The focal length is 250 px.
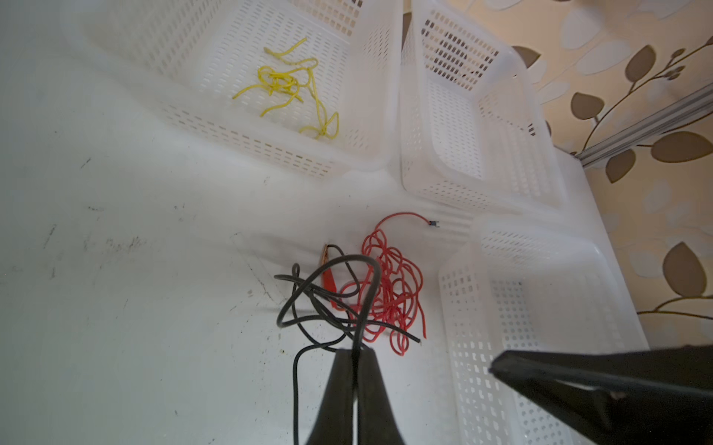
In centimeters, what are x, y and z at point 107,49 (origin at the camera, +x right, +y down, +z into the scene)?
(-18.0, -11.8, 18.0)

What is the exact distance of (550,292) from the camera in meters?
0.392

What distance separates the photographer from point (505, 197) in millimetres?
307

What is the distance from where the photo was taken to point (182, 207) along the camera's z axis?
0.823 feet

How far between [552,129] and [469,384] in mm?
684

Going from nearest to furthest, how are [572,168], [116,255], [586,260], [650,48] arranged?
1. [116,255]
2. [586,260]
3. [650,48]
4. [572,168]

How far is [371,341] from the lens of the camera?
0.913 feet

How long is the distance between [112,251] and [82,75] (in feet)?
0.598

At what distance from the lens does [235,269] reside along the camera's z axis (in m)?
0.252

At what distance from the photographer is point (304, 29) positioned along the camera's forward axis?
16.04 inches

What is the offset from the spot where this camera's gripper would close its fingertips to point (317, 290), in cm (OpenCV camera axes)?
(-4.1, 1.9, 17.7)

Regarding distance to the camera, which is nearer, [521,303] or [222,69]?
[222,69]

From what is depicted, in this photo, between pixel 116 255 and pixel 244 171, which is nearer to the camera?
pixel 116 255

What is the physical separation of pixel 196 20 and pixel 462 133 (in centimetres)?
44.9

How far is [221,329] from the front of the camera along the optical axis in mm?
230

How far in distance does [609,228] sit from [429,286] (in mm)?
668

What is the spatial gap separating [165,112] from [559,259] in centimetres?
53.0

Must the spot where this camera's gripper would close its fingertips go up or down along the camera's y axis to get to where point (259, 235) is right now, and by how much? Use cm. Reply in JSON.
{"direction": "up", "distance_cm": 3.7}

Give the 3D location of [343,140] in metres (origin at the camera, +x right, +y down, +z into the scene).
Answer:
(-0.017, -0.105, 0.342)

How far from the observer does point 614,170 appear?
67.9 cm

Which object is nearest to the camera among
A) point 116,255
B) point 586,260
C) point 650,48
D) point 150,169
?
point 116,255

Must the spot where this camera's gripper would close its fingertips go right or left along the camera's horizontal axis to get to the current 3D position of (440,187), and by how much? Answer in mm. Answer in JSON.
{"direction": "right", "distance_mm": 113}

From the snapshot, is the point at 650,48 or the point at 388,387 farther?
the point at 650,48

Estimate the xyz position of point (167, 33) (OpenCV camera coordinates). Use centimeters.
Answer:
(-19.3, -18.0, 25.3)

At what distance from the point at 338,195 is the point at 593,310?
38.7 cm

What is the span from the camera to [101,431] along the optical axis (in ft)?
0.591

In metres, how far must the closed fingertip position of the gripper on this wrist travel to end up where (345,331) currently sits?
0.186
